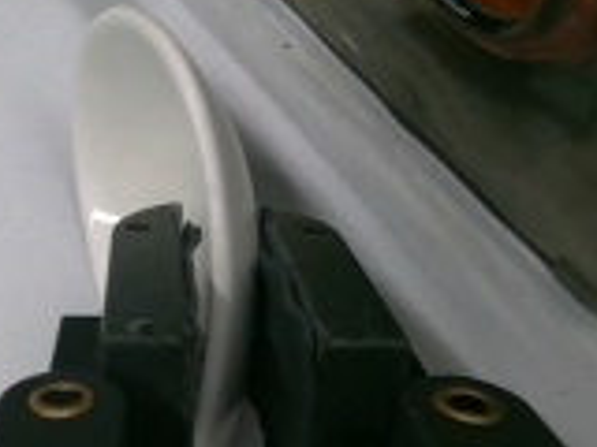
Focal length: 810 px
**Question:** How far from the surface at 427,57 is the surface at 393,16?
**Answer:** 0.3 inches

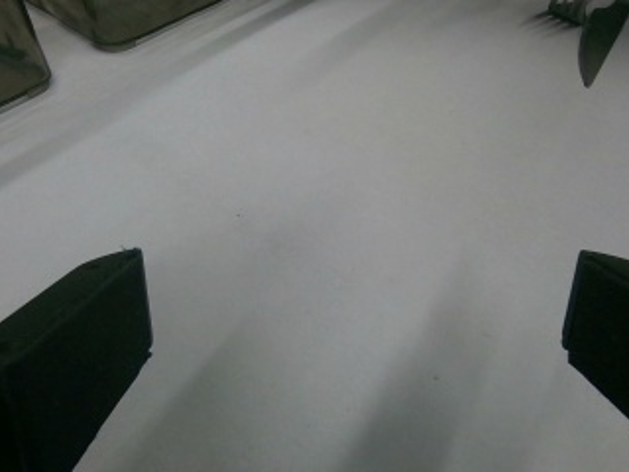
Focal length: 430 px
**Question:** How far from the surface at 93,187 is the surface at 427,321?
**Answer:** 4.8 inches

